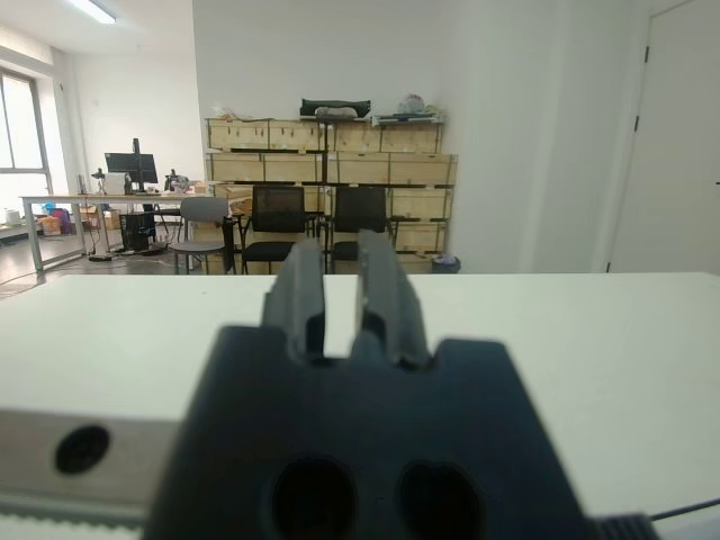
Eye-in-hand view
Check which of the surface at (x=525, y=477) and the surface at (x=359, y=90) is farther from the camera.
Answer: surface at (x=359, y=90)
What's the camera depth reading for the surface at (x=636, y=35)? [meters] Just the number.
Answer: 1.91
Could you check which is nearer to the camera, the surface at (x=96, y=254) or the surface at (x=305, y=194)?
Answer: surface at (x=305, y=194)
Calculate the distance from the surface at (x=525, y=477) to the surface at (x=359, y=90). [meters] Just the number.
Answer: 3.10
What's the distance to the surface at (x=140, y=64) from the camera position? [meters] Just the number.
Answer: 4.12
In three-dimensional space, how far apart are the surface at (x=140, y=64) and the surface at (x=636, y=35)? [meters] Just the number.
Answer: 4.96
what's the real distance the surface at (x=305, y=194) to the surface at (x=129, y=221)
[meters] Just the number.
Answer: 2.18
What distance separates the surface at (x=129, y=221) from the camera? [meters] Just the number.
Answer: 3.60
